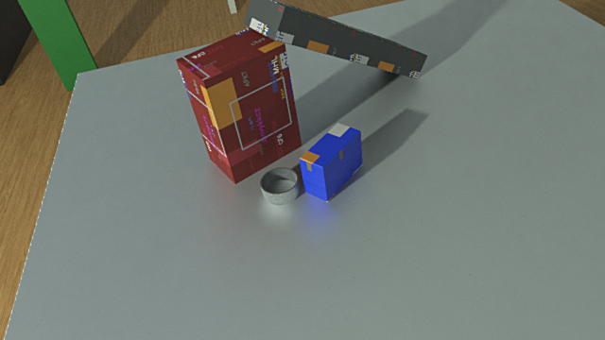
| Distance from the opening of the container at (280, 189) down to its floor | 0.016 m |
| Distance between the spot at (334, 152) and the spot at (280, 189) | 0.077 m |
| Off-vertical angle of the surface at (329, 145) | 90° |
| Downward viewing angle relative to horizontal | 42° |
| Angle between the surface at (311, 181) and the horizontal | 90° |
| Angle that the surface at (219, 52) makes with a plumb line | 90° |
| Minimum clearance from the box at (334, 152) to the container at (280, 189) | 0.005 m |
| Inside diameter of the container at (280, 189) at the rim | 0.037 m |
